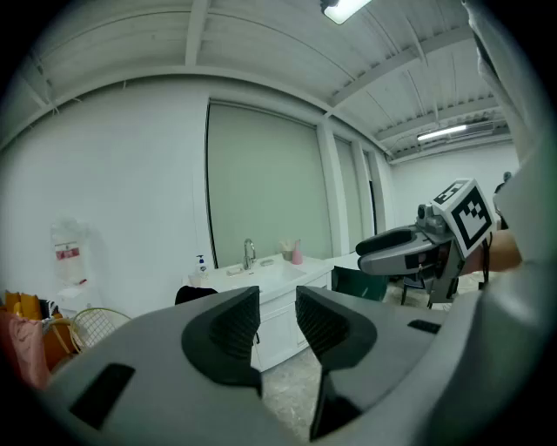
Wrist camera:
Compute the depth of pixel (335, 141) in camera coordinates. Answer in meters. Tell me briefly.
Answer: Estimated at 2.08 metres.
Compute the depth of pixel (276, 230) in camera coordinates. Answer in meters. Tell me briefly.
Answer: Estimated at 1.42 metres.
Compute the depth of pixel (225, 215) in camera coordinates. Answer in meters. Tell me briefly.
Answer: Estimated at 1.17 metres.
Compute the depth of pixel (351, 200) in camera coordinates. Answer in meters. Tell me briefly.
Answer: Estimated at 2.19 metres.
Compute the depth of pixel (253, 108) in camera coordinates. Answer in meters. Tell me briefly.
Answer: Estimated at 1.32 metres.
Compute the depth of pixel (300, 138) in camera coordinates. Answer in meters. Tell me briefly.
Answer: Estimated at 1.69 metres.
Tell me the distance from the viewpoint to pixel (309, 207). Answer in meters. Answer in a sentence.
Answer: Its depth is about 1.68 metres.
